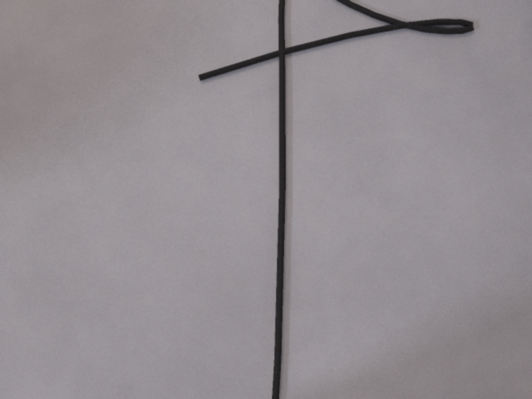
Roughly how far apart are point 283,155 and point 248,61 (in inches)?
1.94

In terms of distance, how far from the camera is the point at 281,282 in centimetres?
28.8

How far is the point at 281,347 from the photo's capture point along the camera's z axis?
282mm

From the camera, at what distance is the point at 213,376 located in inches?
11.02

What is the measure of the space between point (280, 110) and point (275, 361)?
0.11 metres

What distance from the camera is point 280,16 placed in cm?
32.1

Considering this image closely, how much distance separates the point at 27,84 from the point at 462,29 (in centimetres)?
20.8

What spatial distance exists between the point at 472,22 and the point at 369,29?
0.166 ft

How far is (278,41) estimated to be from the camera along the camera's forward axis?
0.32 metres

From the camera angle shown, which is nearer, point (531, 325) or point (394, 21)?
point (531, 325)

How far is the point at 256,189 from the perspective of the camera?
302 millimetres

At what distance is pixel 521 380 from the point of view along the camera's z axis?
0.28 m

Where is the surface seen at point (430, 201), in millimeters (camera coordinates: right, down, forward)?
(74, 1, 303)

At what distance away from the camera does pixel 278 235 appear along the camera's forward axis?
0.964 feet

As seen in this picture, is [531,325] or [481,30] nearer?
[531,325]

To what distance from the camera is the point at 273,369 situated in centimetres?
27.9

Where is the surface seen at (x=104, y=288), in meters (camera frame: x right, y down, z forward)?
(-0.069, 0.038, 0.287)

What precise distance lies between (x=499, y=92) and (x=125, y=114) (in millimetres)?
176

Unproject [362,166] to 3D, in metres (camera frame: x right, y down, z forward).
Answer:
(0.044, -0.015, 0.306)

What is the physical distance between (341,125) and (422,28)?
2.52 inches

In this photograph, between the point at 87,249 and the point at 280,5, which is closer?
the point at 87,249
